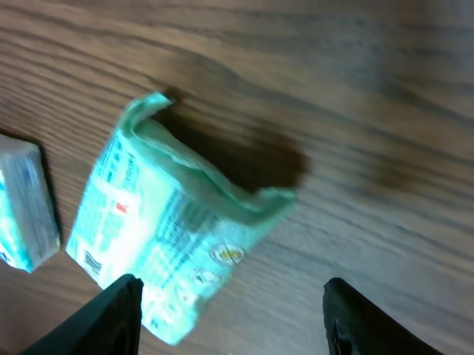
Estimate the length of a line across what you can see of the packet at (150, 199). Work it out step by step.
Physical size ≈ 6.5 cm
Opposite edges: (99, 156), (232, 269)
Size in pixels = √((232 - 99)² + (269 - 156)²) = 175 px
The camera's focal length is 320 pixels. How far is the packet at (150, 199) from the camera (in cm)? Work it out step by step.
Distance from the camera = focal length × physical size / size in pixels = 320 × 6.5 / 175 = 11.9 cm
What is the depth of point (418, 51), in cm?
8.9
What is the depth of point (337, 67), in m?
0.099
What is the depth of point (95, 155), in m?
0.159
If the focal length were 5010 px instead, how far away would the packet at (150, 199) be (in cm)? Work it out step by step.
Distance from the camera = focal length × physical size / size in pixels = 5010 × 6.5 / 175 = 186.1 cm
